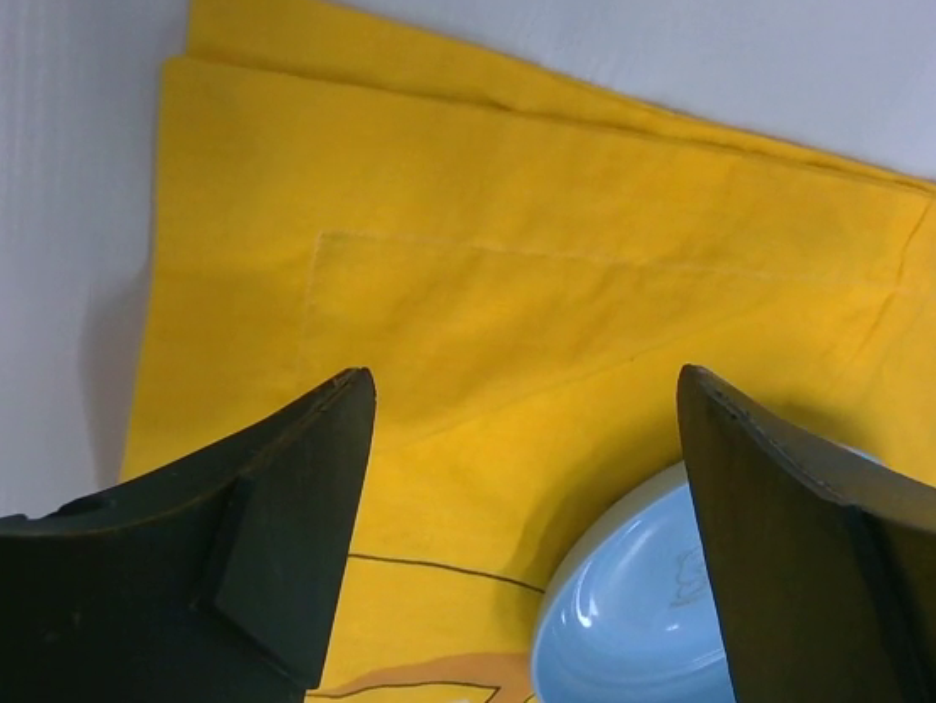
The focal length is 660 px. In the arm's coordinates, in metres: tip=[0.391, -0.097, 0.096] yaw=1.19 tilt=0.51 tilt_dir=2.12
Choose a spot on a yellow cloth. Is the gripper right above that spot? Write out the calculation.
Yellow cloth: at (433, 212)
Where the gripper would land: (450, 257)
Gap right in the picture ≈ -0.004 m
Gap up in the picture ≈ 0.016 m
Picture right, in the arm's axes = (cos(yaw), sin(yaw)) = (cos(1.19), sin(1.19)) = (0.372, 0.928)
Picture up, in the arm's axes = (-sin(yaw), cos(yaw)) = (-0.928, 0.372)
Move = gap right * picture right + gap up * picture up = -0.004 * (0.372, 0.928) + 0.016 * (-0.928, 0.372) = (-0.016, 0.002) m
Goal = tip + move = (0.391, -0.097) + (-0.016, 0.002) = (0.375, -0.095) m
Distance to move = sqrt((-0.016)^2 + 0.002^2) = 0.016 m
Lined up (within 0.02 m)? 0.016 < 0.02, so yes
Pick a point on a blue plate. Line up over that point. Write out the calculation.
Blue plate: at (629, 631)
Where the gripper would land: (450, 257)
Gap right in the picture ≈ 0.082 m
Gap up in the picture ≈ -0.224 m
Picture right, in the arm's axes = (cos(yaw), sin(yaw)) = (cos(1.19), sin(1.19)) = (0.372, 0.928)
Picture up, in the arm's axes = (-sin(yaw), cos(yaw)) = (-0.928, 0.372)
Move = gap right * picture right + gap up * picture up = 0.082 * (0.372, 0.928) + (-0.224) * (-0.928, 0.372) = (0.238, -0.007) m
Goal = tip + move = (0.391, -0.097) + (0.238, -0.007) = (0.629, -0.104) m
Distance to move = sqrt(0.238^2 + (-0.007)^2) = 0.238 m
Lined up already (within 0.02 m)? 0.238 >= 0.02, so no
